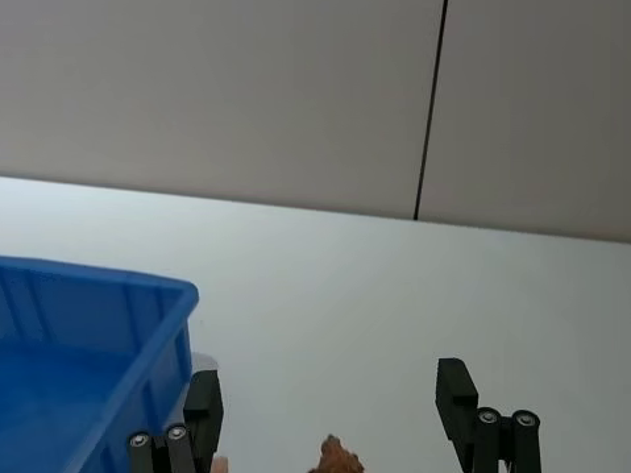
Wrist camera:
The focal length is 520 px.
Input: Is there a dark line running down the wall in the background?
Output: Yes, there is
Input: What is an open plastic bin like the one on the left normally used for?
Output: Holding or storing items
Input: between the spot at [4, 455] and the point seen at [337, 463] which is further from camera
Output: That's the spot at [4, 455].
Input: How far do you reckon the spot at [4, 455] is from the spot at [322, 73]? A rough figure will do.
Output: ~425 mm
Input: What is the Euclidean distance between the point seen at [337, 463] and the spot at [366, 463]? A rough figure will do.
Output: About 101 mm apart.
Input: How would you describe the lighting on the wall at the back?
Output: Rather dim
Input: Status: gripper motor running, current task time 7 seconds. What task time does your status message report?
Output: 7 seconds
